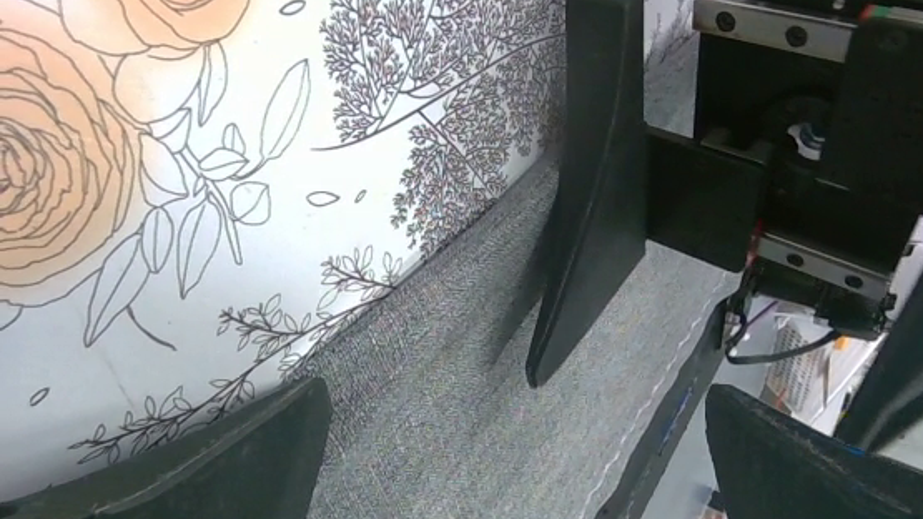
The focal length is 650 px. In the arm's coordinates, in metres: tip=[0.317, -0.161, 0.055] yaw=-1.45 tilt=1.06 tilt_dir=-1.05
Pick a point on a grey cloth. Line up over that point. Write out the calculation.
Grey cloth: pixel (463, 484)
Going straight down, the gripper lands at: (379, 344)
Gap right in the image ≈ 0.035 m
Gap up in the image ≈ -0.079 m
Image right, in the arm's axes = (cos(yaw), sin(yaw)) = (cos(-1.45), sin(-1.45)) = (0.121, -0.993)
Image up, in the arm's axes = (-sin(yaw), cos(yaw)) = (0.993, 0.121)
Move = gap right * image right + gap up * image up = 0.035 * (0.121, -0.993) + (-0.079) * (0.993, 0.121) = (-0.074, -0.044) m
Target = tip + move = (0.317, -0.161) + (-0.074, -0.044) = (0.243, -0.205) m
Distance to move = sqrt((-0.074)^2 + (-0.044)^2) = 0.086 m
Lined up before the move (within 0.02 m)? 0.086 >= 0.02, so no
